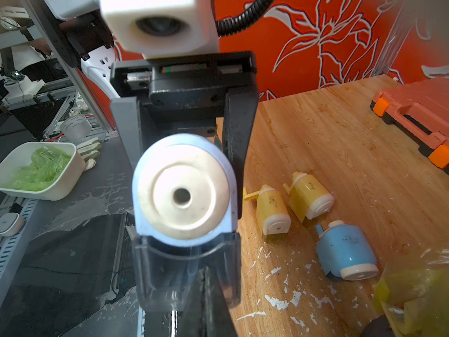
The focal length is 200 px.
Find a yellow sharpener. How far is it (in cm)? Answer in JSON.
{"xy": [311, 199], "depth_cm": 36.0}
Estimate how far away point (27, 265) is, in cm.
44.7
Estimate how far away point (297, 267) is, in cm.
36.3
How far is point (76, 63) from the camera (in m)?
0.375
